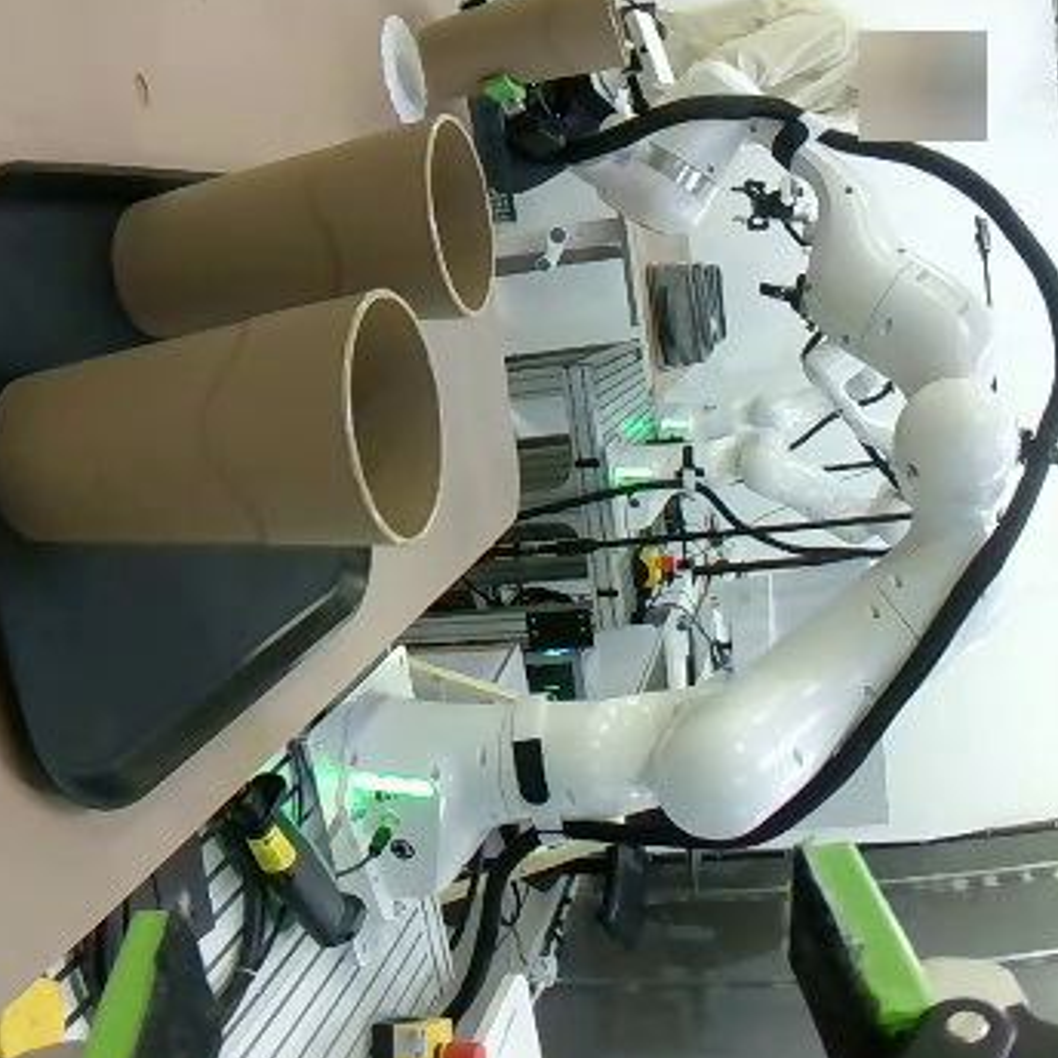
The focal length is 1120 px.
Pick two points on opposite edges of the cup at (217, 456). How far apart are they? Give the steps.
Real size: about 7.1 cm
Opposite edges: (192, 335), (235, 543)
Size in pixels = sqrt((235 - 192)^2 + (543 - 335)^2) = 212 px
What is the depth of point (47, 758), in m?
0.393
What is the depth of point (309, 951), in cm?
89.1
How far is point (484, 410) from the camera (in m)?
1.029
